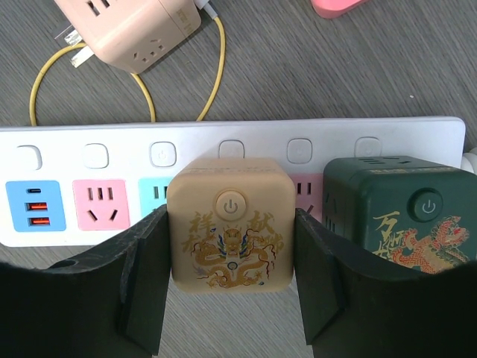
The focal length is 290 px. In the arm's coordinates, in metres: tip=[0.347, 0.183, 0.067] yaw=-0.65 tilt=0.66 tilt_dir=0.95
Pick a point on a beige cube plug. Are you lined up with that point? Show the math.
Beige cube plug: at (229, 231)
Where the gripper would land, going straight down: (234, 213)
Error right in the image ≈ -0.001 m
Error up in the image ≈ 0.001 m
Image right, in the arm's axes = (cos(yaw), sin(yaw)) = (cos(-0.65), sin(-0.65)) = (0.796, -0.605)
Image up, in the arm's axes = (-sin(yaw), cos(yaw)) = (0.605, 0.796)
Move = error right × image right + error up × image up = -0.001 × (0.796, -0.605) + 0.001 × (0.605, 0.796) = (0.000, 0.001) m
Goal = tip + move = (0.347, 0.183) + (0.000, 0.001) = (0.347, 0.184) m
Distance to move = √(0.000² + 0.001²) = 0.001 m
Lined up (within 0.02 m)? 0.001 < 0.02, so yes
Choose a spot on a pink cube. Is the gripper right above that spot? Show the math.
Pink cube: at (127, 30)
Where the gripper would land, going straight down: (234, 213)
Error right in the image ≈ -0.053 m
Error up in the image ≈ 0.090 m
Image right, in the arm's axes = (cos(yaw), sin(yaw)) = (cos(-0.65), sin(-0.65)) = (0.796, -0.605)
Image up, in the arm's axes = (-sin(yaw), cos(yaw)) = (0.605, 0.796)
Move = error right × image right + error up × image up = -0.053 × (0.796, -0.605) + 0.090 × (0.605, 0.796) = (0.012, 0.104) m
Goal = tip + move = (0.347, 0.183) + (0.012, 0.104) = (0.359, 0.287) m
Distance to move = √(0.012² + 0.104²) = 0.105 m
Lined up (within 0.02 m)? 0.105 ≥ 0.02, so no
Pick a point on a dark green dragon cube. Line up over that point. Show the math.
Dark green dragon cube: at (402, 209)
Where the gripper would land, going straight down: (234, 213)
Error right in the image ≈ 0.072 m
Error up in the image ≈ 0.012 m
Image right, in the arm's axes = (cos(yaw), sin(yaw)) = (cos(-0.65), sin(-0.65)) = (0.796, -0.605)
Image up, in the arm's axes = (-sin(yaw), cos(yaw)) = (0.605, 0.796)
Move = error right × image right + error up × image up = 0.072 × (0.796, -0.605) + 0.012 × (0.605, 0.796) = (0.065, -0.034) m
Goal = tip + move = (0.347, 0.183) + (0.065, -0.034) = (0.412, 0.149) m
Distance to move = √(0.065² + (-0.034)²) = 0.073 m
Lined up already (within 0.02 m)? 0.073 ≥ 0.02, so no
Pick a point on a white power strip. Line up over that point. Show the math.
White power strip: at (112, 149)
Where the gripper would land, going straight down: (234, 213)
Error right in the image ≈ -0.076 m
Error up in the image ≈ 0.029 m
Image right, in the arm's axes = (cos(yaw), sin(yaw)) = (cos(-0.65), sin(-0.65)) = (0.796, -0.605)
Image up, in the arm's axes = (-sin(yaw), cos(yaw)) = (0.605, 0.796)
Move = error right × image right + error up × image up = -0.076 × (0.796, -0.605) + 0.029 × (0.605, 0.796) = (-0.043, 0.069) m
Goal = tip + move = (0.347, 0.183) + (-0.043, 0.069) = (0.304, 0.252) m
Distance to move = √((-0.043)² + 0.069²) = 0.081 m
Lined up already (within 0.02 m)? 0.081 ≥ 0.02, so no
